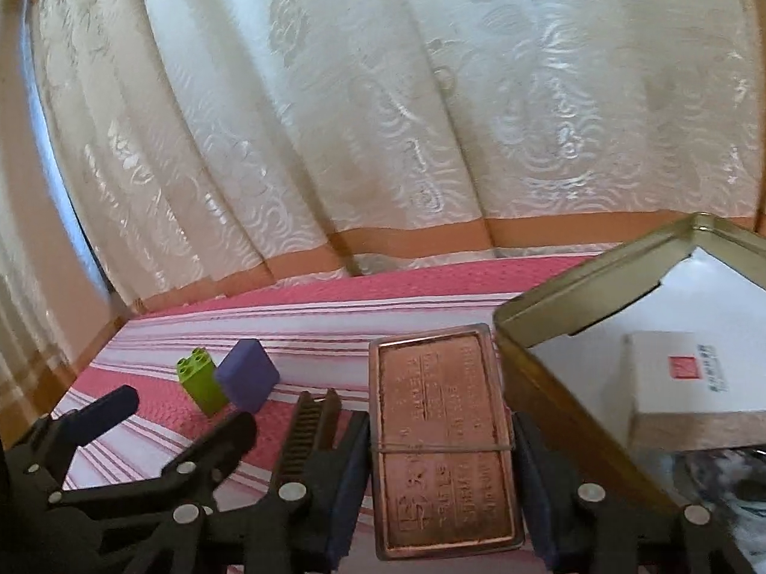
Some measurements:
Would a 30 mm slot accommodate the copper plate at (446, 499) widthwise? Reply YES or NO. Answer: NO
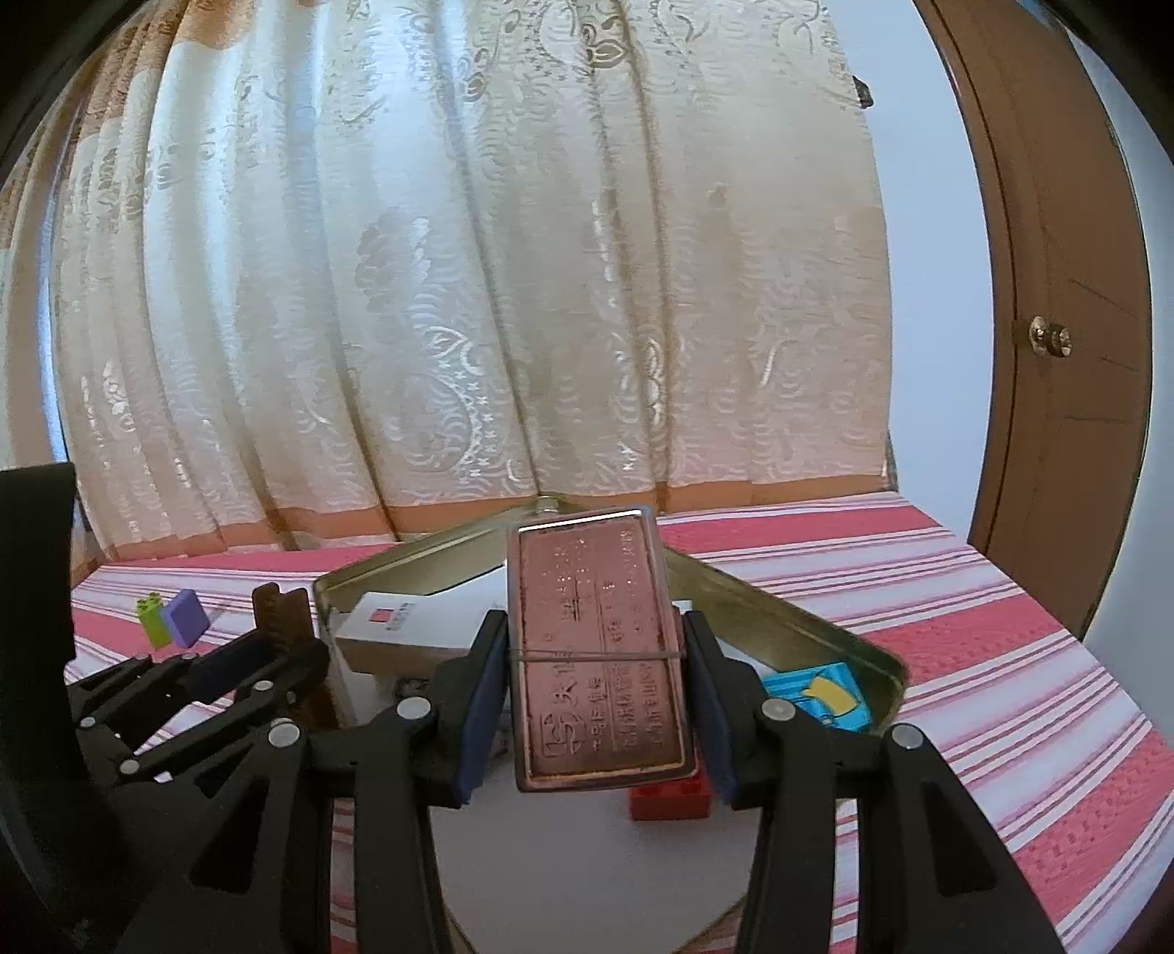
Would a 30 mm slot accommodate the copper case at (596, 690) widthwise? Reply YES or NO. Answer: NO
